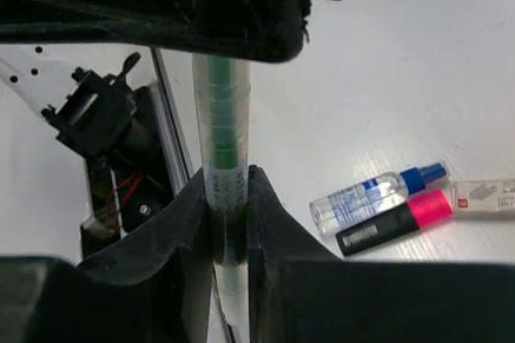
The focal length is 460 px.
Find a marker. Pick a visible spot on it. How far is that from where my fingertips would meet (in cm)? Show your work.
Where the fingertips would meet: pixel (231, 177), depth ≈ 14.9 cm
Marker: pixel (431, 209), depth ≈ 40.9 cm
Forward = object depth - fingertip depth = 40.9 - 14.9 = 26.0 cm
Right of the fingertips ≈ 16.8 cm
Down from the fingertips ≈ 6.2 cm
Straight-line distance = sqrt(forward^2 + right^2 + down^2) = sqrt(26.0^2 + 16.8^2 + 6.2^2) = 31.6 cm
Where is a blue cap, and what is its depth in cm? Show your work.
Position in the image: (416, 177)
Edge pixels: (405, 183), (445, 167)
Size in the image = sqrt((445 - 405)^2 + (183 - 167)^2) = 43 px
True size ≈ 3.9 cm
Depth = focal length * true size / size in the image = 460 * 3.9 / 43 = 41.7 cm
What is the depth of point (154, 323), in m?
0.061
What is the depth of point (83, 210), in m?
0.574
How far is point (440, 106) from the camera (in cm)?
47.0
